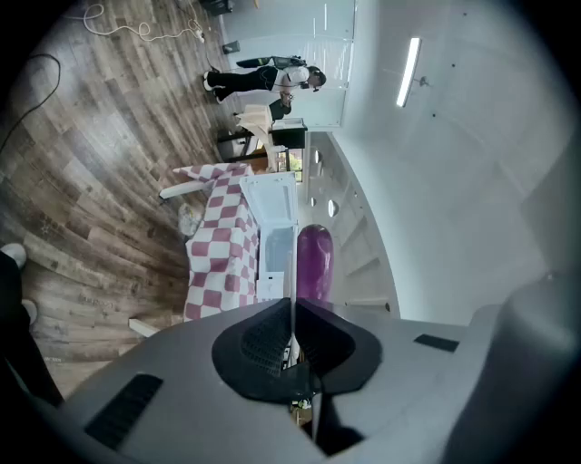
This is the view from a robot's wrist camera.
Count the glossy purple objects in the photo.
There is one glossy purple object.

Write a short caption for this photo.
Gripper view of a checkered table in a room

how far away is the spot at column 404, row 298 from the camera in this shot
50.3 inches.

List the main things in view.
Gripper, purple object, white container, checkered cloth, people, wooden floor, ceiling light

